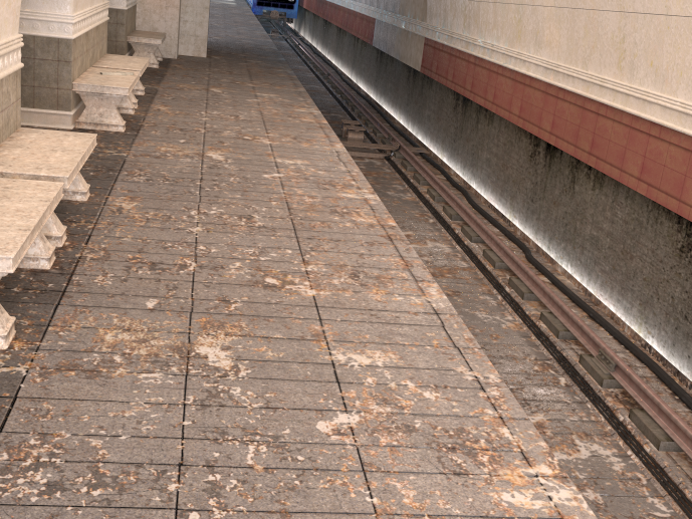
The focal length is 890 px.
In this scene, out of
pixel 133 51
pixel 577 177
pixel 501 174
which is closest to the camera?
pixel 577 177

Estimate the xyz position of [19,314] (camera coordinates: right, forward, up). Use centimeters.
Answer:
(-178, 483, -30)

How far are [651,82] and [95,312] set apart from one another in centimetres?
581

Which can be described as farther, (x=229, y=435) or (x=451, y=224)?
(x=451, y=224)

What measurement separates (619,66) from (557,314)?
8.63ft

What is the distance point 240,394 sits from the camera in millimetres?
4246

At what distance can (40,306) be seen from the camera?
497 cm

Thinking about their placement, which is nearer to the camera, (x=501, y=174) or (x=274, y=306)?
(x=274, y=306)

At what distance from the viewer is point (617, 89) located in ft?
29.7

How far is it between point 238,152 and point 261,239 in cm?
320

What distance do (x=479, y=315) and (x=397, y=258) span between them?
8.55 feet

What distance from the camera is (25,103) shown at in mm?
9693

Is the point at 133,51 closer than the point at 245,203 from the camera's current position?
No

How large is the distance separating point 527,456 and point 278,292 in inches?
85.2

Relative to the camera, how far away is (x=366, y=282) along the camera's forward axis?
6.02 meters

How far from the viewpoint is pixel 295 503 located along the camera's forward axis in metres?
3.43

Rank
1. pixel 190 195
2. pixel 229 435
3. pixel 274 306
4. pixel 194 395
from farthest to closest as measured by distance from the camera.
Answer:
1. pixel 190 195
2. pixel 274 306
3. pixel 194 395
4. pixel 229 435

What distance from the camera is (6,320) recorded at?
4.49 meters

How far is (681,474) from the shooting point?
6.11m

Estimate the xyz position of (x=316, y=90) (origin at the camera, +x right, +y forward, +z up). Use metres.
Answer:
(-0.80, 24.41, 4.62)

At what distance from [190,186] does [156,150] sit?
4.94 feet

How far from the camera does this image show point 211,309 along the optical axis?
17.2 ft

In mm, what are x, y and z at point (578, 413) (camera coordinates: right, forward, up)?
(1845, 7104, -1223)
